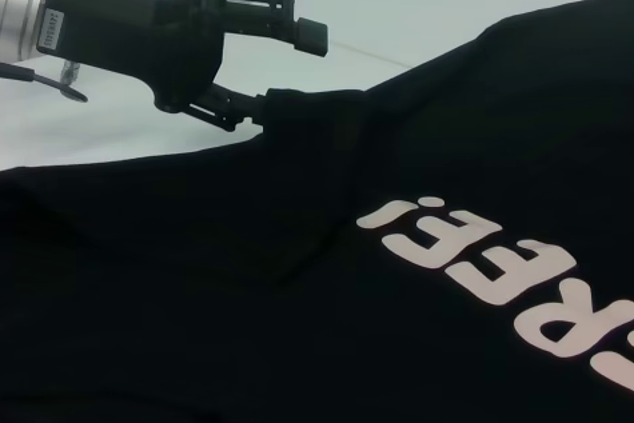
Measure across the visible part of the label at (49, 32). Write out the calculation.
Actual size ≈ 2.1 cm
Endpoints: (46, 48), (55, 10)
Size in pixels = √((55 - 46)² + (48 - 10)²) = 39 px
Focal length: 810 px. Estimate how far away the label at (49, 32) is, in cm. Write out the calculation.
Distance = focal length · actual size / size in pixels = 810 · 2.1 / 39 = 43.6 cm
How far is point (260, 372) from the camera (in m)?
0.312
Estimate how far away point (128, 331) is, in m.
0.344
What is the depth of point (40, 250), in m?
0.411
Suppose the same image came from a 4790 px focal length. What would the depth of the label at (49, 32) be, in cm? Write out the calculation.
Distance = focal length · actual size / size in pixels = 4790 · 2.1 / 39 = 257.9 cm
